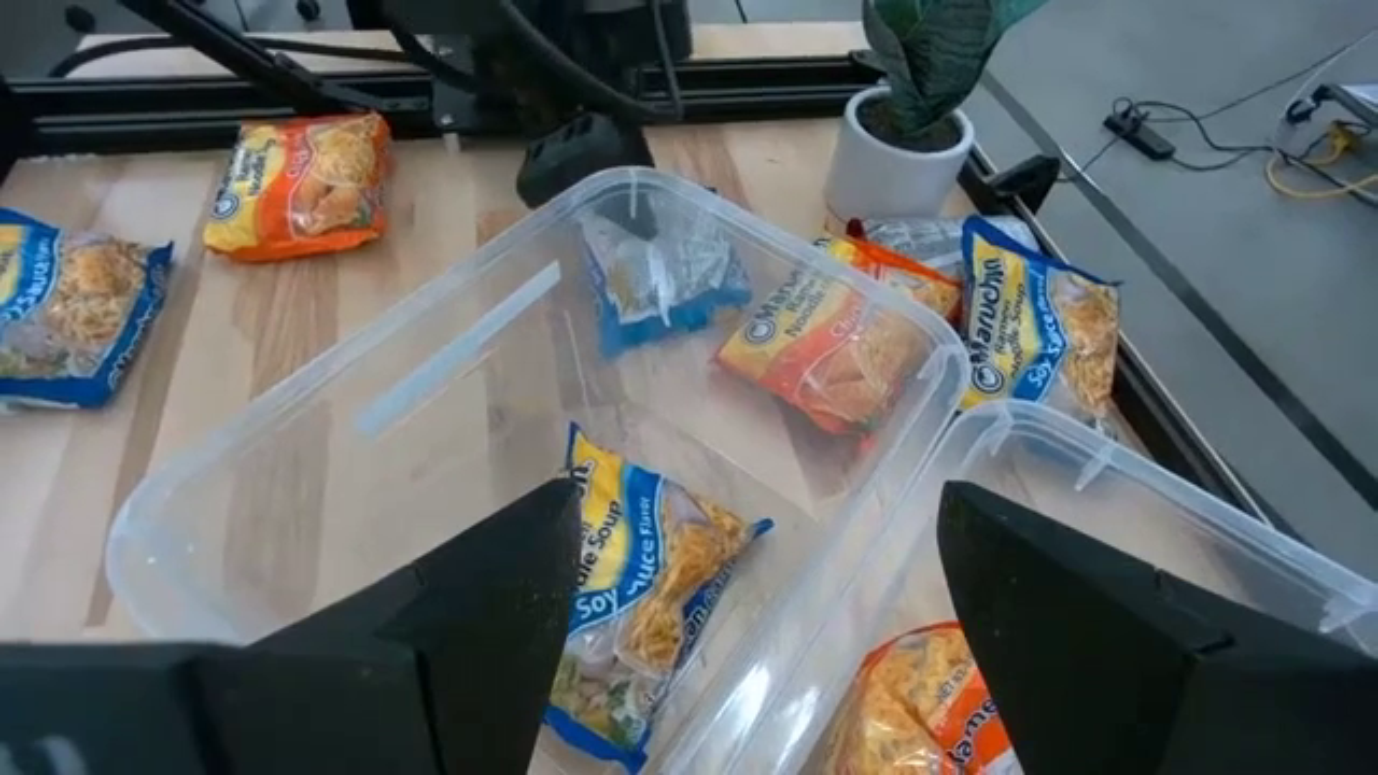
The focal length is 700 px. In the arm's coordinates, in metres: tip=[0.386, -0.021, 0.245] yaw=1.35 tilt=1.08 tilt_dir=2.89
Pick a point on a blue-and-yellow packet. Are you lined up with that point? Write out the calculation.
Blue-and-yellow packet: at (649, 582)
Spot straight below the gripper: (712, 714)
Gap right in the picture ~ -0.020 m
Gap up in the picture ~ 0.072 m
Picture right, in the arm's axes = (cos(yaw), sin(yaw)) = (cos(1.35), sin(1.35)) = (0.219, 0.976)
Picture up, in the arm's axes = (-sin(yaw), cos(yaw)) = (-0.976, 0.219)
Move = gap right * picture right + gap up * picture up = -0.020 * (0.219, 0.976) + 0.072 * (-0.976, 0.219) = (-0.075, -0.004) m
Goal = tip + move = (0.386, -0.021) + (-0.075, -0.004) = (0.311, -0.025) m
Length of the move = sqrt((-0.075)**2 + (-0.004)**2) = 0.075 m
Lined up (within 0.02 m)? 0.075 >= 0.02, so no
